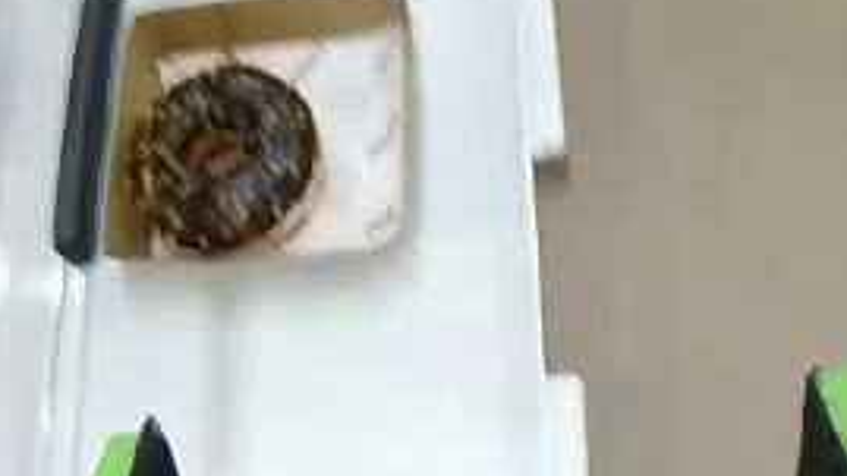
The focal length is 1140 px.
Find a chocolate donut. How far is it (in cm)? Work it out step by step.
Pixel: (221, 156)
Endpoints: (154, 226), (292, 88)
Span in the image = √((292 - 154)² + (226 - 88)²) = 195 px
Real span ≈ 9.0 cm
Distance = focal length × real span / span in the image = 1140 × 9.0 / 195 = 52.6 cm
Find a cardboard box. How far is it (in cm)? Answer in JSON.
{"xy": [335, 45], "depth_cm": 55.9}
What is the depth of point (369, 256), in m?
0.508
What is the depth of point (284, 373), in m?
0.493
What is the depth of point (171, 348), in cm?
51.0
